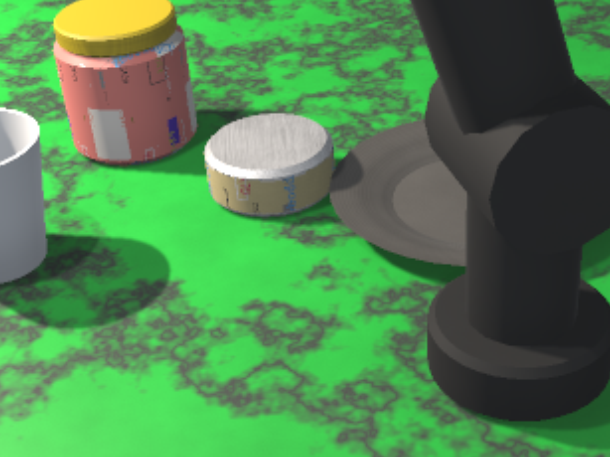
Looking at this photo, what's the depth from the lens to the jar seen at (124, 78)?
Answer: 0.754 metres
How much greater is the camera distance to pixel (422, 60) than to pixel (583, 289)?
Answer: 0.330 metres
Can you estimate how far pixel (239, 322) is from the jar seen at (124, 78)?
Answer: 0.211 metres
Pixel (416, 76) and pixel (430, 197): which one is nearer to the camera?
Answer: pixel (430, 197)
